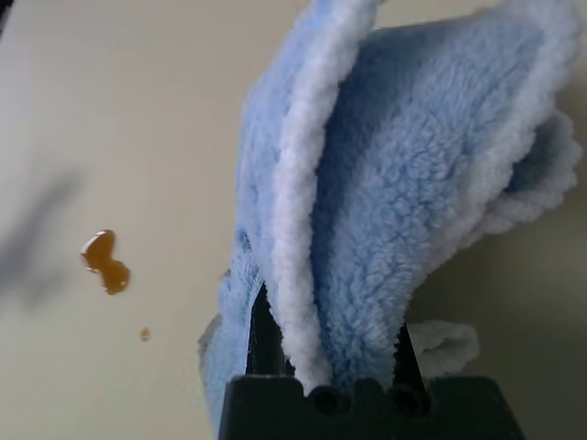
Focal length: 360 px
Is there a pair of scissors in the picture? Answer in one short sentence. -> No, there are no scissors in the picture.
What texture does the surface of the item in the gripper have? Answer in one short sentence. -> It has a soft, fluffy texture.
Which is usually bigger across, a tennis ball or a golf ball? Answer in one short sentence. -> A tennis ball is bigger across than a golf ball.
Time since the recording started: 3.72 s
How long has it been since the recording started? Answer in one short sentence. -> It has been 3.72 s since the recording started.
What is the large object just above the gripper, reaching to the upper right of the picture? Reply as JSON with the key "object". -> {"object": "cloth"}
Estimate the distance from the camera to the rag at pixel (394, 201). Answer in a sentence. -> The estimated depth of the rag at pixel (394, 201) from the camera is 3.2 inches.
